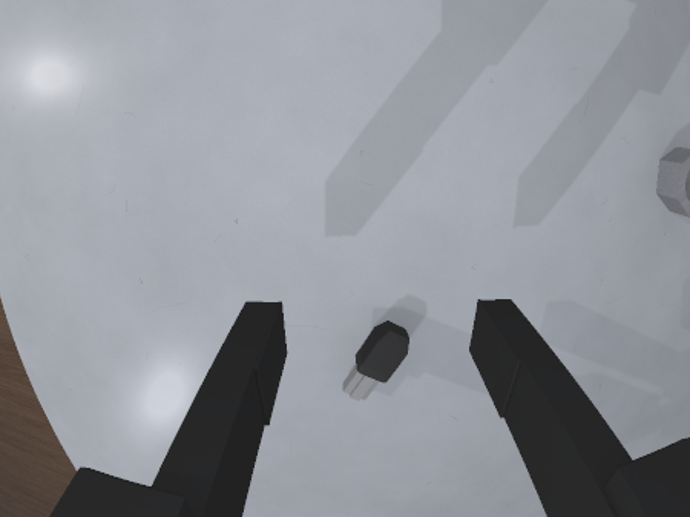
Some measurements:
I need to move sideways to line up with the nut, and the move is 16 cm right.
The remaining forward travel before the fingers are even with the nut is 3 cm.
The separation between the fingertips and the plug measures 3 cm.
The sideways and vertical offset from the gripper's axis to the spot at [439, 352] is 3 cm right and 4 cm down.
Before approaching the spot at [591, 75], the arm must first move 10 cm right and 10 cm up.
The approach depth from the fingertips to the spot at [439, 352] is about 4 cm.
